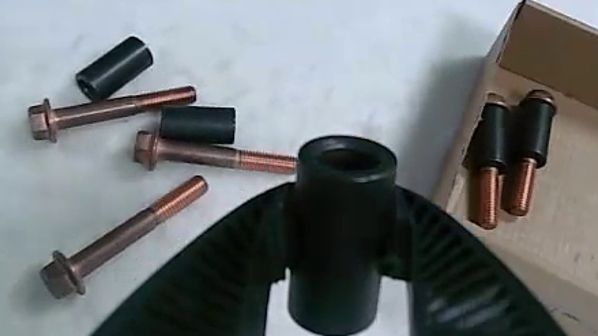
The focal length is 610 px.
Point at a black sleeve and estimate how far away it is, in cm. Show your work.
Pixel: (345, 181)
Opposite edges: (291, 232), (392, 240)
Apparent size = √((392 - 291)² + (240 - 232)²) = 101 px
Actual size ≈ 2.1 cm
Depth = focal length × actual size / apparent size = 610 × 2.1 / 101 = 12.7 cm
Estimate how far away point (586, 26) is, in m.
0.322
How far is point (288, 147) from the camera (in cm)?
30.2
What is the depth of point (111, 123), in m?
0.288
